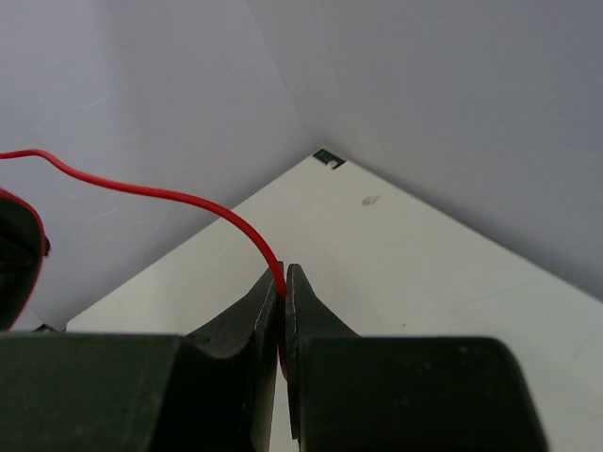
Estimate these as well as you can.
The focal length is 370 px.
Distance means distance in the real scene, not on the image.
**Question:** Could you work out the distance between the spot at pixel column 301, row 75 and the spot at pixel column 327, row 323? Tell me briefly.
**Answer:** Close to 696 millimetres.

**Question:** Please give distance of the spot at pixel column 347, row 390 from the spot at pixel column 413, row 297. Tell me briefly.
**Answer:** Roughly 470 millimetres in a straight line.

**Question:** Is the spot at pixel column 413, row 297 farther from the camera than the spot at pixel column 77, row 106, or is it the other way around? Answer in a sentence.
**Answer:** The spot at pixel column 77, row 106 is deeper.

